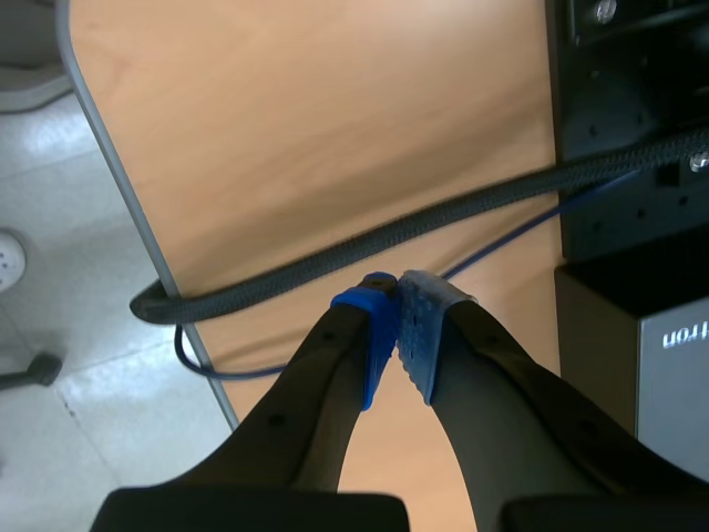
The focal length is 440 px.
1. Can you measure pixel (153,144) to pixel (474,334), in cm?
20.1
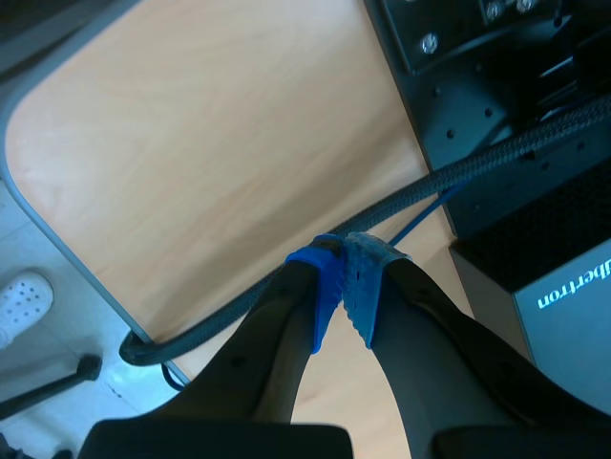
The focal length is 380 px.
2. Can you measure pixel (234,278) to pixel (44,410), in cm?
123.3
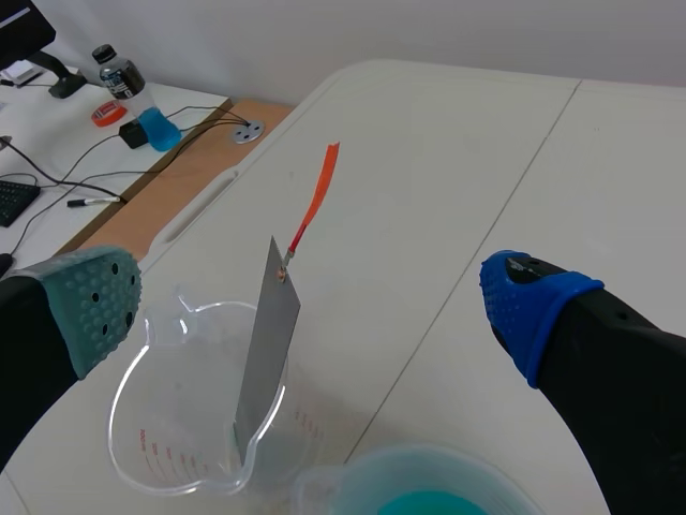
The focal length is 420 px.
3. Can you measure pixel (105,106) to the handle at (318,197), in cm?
103.7
